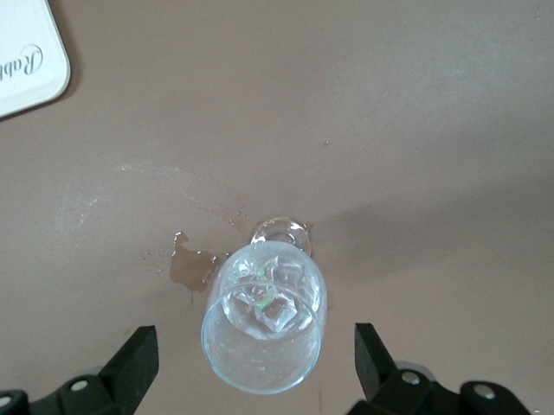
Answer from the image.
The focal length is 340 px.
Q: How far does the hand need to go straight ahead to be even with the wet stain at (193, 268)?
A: 21.4 cm.
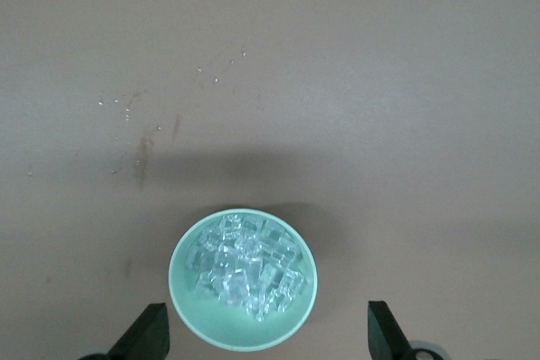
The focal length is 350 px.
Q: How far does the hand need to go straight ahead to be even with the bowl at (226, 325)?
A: 17.0 cm.
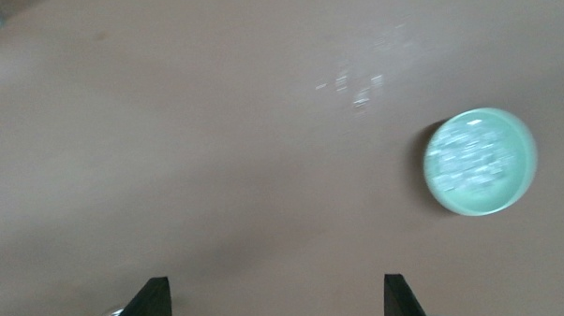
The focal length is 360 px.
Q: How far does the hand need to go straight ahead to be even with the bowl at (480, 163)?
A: 32.1 cm.
